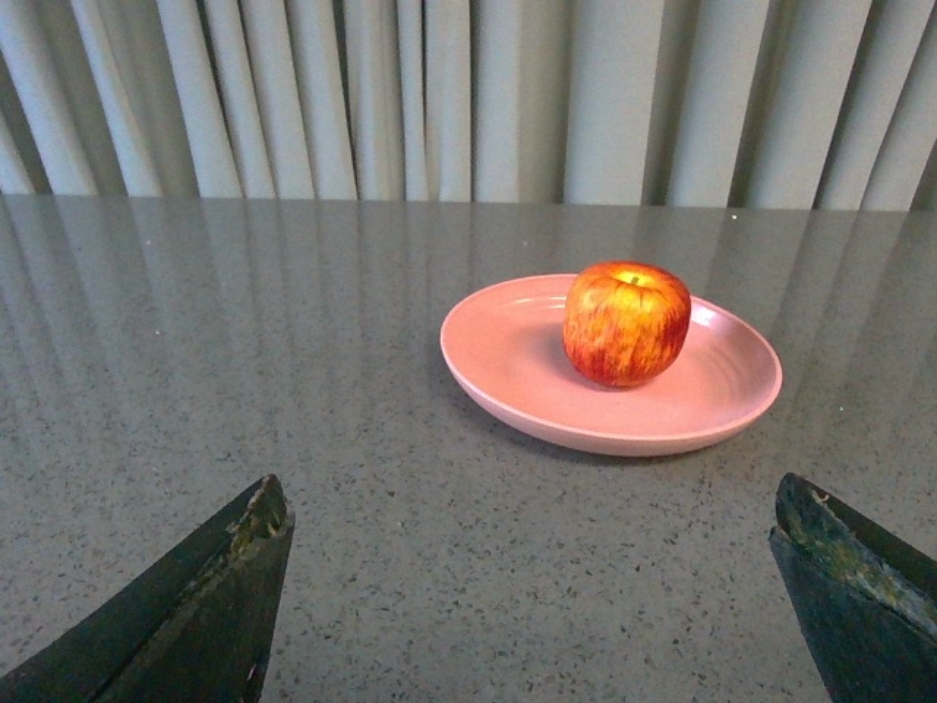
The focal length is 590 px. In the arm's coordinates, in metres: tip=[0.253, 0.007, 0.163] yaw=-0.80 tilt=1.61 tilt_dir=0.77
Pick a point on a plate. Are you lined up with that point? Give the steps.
Plate: at (502, 336)
Where the gripper would land if lowered straight down: below the picture
Gap right in the picture ≈ 0.019 m
Gap up in the picture ≈ 0.268 m
Picture right, in the arm's axes = (cos(yaw), sin(yaw)) = (cos(-0.80), sin(-0.80)) = (0.697, -0.717)
Picture up, in the arm's axes = (-sin(yaw), cos(yaw)) = (0.717, 0.697)
Move = gap right × picture right + gap up × picture up = 0.019 × (0.697, -0.717) + 0.268 × (0.717, 0.697) = (0.205, 0.173) m
Target = tip + move = (0.253, 0.007) + (0.205, 0.173) = (0.458, 0.180) m
Length of the move = √(0.205² + 0.173²) = 0.268 m
Lined up (within 0.02 m)? 0.268 ≥ 0.02, so no
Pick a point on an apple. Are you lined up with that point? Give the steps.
Apple: at (625, 315)
Where the gripper would land if lowered straight down: below the picture
Gap right in the picture ≈ 0.075 m
Gap up in the picture ≈ 0.196 m
Picture right, in the arm's axes = (cos(yaw), sin(yaw)) = (cos(-0.80), sin(-0.80)) = (0.697, -0.717)
Picture up, in the arm's axes = (-sin(yaw), cos(yaw)) = (0.717, 0.697)
Move = gap right × picture right + gap up × picture up = 0.075 × (0.697, -0.717) + 0.196 × (0.717, 0.697) = (0.193, 0.083) m
Target = tip + move = (0.253, 0.007) + (0.193, 0.083) = (0.446, 0.090) m
Length of the move = √(0.193² + 0.083²) = 0.210 m
Lined up (within 0.02 m)? 0.210 ≥ 0.02, so no
